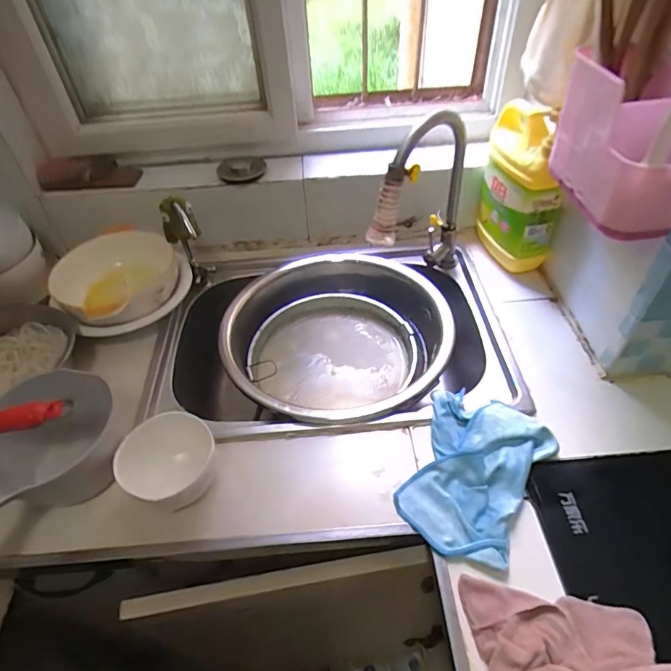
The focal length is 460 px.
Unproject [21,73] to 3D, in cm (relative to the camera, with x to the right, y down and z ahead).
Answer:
(-42.6, -35.5, 62.9)

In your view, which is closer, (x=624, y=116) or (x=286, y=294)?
(x=624, y=116)

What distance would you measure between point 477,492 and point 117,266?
631mm

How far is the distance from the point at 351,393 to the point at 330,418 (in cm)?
10.9

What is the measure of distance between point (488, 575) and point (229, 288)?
1.863 feet

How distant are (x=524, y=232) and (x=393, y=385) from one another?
29.2 cm

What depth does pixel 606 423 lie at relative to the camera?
62.5 cm

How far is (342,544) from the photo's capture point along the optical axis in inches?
20.16

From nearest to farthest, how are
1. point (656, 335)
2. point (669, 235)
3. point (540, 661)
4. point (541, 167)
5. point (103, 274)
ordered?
1. point (540, 661)
2. point (669, 235)
3. point (656, 335)
4. point (541, 167)
5. point (103, 274)

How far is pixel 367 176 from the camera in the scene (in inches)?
30.03

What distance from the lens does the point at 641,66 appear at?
0.456 metres

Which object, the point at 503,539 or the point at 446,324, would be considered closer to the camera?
the point at 503,539

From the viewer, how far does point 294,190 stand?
769mm

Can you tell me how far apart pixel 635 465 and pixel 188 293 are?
0.657 meters

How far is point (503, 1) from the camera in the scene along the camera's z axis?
71.3 cm

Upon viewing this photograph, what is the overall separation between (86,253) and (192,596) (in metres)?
0.528

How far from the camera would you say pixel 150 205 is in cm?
74.5

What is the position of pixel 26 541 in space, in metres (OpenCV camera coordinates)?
(-0.335, 0.223, 0.502)

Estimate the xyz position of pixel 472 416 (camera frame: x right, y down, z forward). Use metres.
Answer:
(0.167, 0.098, 0.564)

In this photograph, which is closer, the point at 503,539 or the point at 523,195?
the point at 503,539

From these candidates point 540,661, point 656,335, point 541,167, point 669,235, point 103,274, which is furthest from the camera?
point 103,274

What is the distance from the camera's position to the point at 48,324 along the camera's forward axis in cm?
65.4

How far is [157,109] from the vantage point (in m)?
0.762
